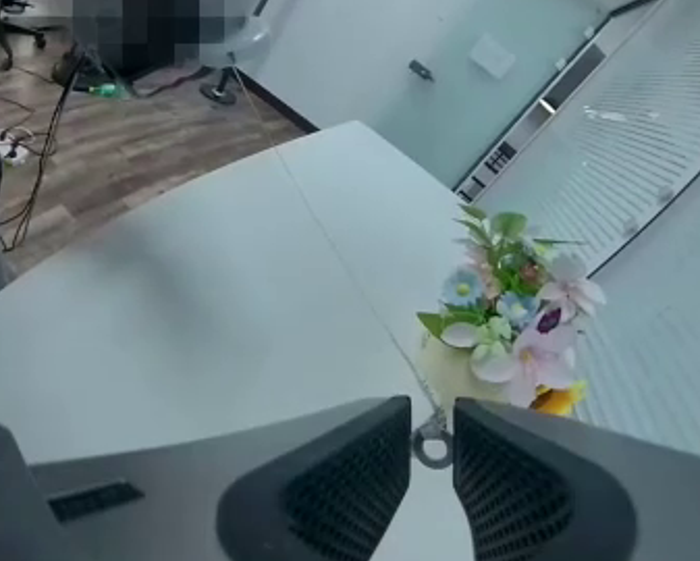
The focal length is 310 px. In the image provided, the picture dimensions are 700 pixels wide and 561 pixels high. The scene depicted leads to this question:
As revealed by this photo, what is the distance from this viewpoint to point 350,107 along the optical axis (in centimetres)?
224.2

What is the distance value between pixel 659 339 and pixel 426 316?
37.8 centimetres

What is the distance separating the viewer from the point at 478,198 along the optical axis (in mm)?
1440

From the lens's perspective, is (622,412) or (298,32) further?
(298,32)

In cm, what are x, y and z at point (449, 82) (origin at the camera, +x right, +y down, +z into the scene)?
(65.6, -143.6, 190.2)

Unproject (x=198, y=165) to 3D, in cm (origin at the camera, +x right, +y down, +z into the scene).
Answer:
(-84.7, -59.8, 163.7)

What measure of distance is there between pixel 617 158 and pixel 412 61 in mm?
1855

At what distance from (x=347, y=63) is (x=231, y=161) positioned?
116.1 centimetres

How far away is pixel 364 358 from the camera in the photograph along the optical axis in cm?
30.6

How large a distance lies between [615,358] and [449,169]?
215.6 cm

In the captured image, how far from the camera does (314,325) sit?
30.9 cm

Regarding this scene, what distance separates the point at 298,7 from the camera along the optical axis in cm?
195.0

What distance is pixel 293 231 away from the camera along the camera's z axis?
0.389 metres

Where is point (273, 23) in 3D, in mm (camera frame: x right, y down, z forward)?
(-729, -1980, 2072)

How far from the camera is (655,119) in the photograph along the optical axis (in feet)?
1.645

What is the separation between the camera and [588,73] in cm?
150.9

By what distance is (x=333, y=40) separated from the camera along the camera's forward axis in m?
2.011

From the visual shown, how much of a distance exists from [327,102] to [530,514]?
2658 mm

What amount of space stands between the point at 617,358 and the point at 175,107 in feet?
8.122

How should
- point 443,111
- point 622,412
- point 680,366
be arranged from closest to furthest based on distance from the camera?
point 680,366
point 622,412
point 443,111

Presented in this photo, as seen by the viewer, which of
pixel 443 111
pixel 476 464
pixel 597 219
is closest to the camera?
pixel 476 464

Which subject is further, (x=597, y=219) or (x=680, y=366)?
(x=597, y=219)

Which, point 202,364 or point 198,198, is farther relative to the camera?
point 198,198
